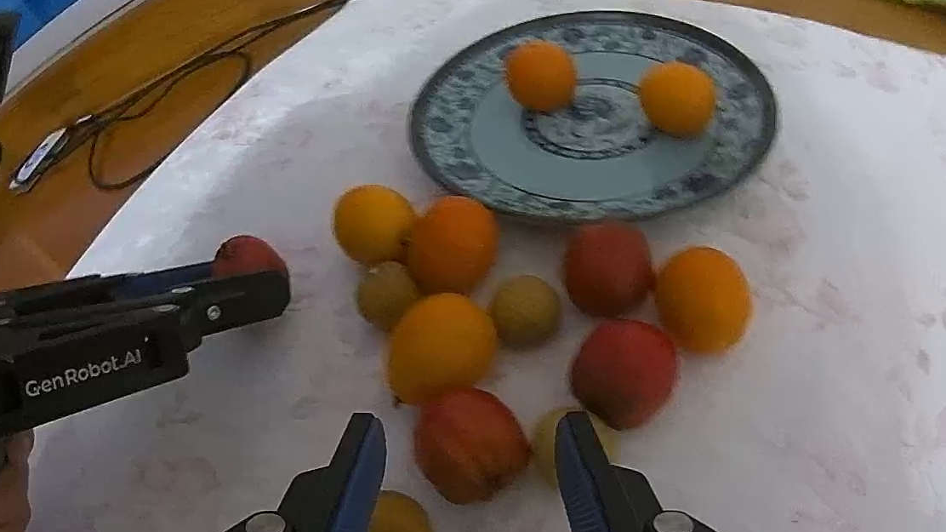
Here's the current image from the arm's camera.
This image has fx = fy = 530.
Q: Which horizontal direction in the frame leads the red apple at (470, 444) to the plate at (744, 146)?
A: right
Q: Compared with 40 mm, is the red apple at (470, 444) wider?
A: no
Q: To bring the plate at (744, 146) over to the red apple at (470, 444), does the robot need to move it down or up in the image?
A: down
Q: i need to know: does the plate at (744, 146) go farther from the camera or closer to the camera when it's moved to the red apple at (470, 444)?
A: closer
